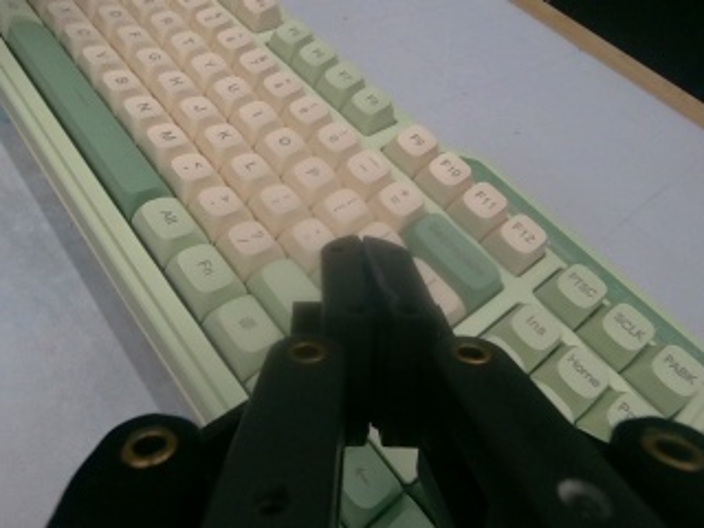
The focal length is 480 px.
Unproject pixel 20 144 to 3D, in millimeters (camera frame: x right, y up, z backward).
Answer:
(-140, 51, -193)

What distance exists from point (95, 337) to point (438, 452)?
0.416 ft

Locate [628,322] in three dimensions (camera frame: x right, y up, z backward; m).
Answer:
(0.091, -0.019, -0.164)

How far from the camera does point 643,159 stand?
0.309 metres

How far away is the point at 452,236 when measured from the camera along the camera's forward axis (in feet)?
0.568

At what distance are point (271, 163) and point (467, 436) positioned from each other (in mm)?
144

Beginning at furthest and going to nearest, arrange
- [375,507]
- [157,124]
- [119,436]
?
[157,124], [375,507], [119,436]

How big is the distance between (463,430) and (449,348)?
15 millimetres

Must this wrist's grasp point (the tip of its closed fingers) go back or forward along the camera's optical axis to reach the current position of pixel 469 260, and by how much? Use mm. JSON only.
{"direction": "forward", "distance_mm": 56}

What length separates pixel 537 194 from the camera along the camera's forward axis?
0.262 m

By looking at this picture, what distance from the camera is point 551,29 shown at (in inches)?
15.66

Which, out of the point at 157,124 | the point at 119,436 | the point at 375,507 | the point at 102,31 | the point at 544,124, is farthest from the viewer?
the point at 544,124

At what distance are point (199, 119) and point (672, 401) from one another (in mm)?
192

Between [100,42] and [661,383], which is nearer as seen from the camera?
[661,383]

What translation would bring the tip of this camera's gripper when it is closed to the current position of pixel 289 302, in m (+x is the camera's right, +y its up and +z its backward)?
(-0.021, -0.005, -0.033)

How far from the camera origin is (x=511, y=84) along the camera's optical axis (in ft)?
1.072

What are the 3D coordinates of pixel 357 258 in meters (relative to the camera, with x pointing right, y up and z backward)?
(0.001, 0.001, -0.103)

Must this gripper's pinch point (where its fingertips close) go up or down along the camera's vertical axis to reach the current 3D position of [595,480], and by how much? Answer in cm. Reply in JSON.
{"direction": "down", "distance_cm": 1.7}

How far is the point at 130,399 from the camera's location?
0.145m

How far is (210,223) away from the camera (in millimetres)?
159

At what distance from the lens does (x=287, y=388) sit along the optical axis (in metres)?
0.065

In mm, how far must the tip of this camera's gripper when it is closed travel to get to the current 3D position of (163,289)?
70

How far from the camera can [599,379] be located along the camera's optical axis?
15.1 centimetres

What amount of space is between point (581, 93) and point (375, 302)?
0.326m

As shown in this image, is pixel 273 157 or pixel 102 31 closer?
pixel 273 157

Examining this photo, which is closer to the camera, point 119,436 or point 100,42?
point 119,436

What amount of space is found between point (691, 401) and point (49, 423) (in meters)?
0.202
